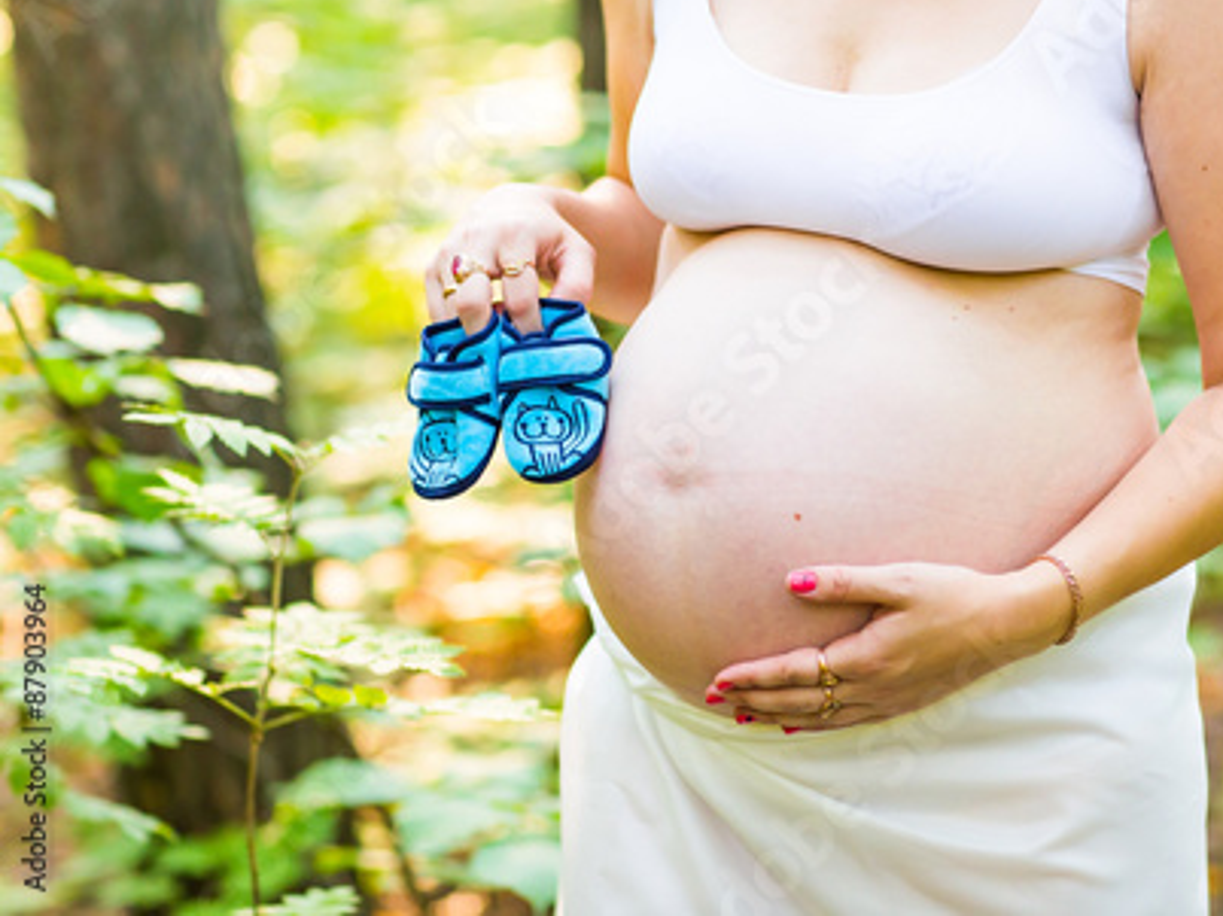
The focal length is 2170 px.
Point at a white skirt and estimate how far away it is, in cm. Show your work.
Position in the image: (898, 792)
Edges: (564, 817), (1203, 768)
Size in the image = √((1203 − 564)² + (817 − 768)²) = 641 px
Actual size ≈ 34.9 cm
Depth = focal length × actual size ÷ size in the image = 2170 × 34.9 ÷ 641 = 118.1 cm
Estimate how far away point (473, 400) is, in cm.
115.6
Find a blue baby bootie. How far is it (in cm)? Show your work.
Position in the image: (555, 394)
Edges: (549, 482), (561, 302)
Size in the image = √((561 − 549)² + (482 − 302)²) = 180 px
Actual size ≈ 9.5 cm
Depth = focal length × actual size ÷ size in the image = 2170 × 9.5 ÷ 180 = 114.5 cm
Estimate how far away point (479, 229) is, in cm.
120.1
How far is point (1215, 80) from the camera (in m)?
1.10
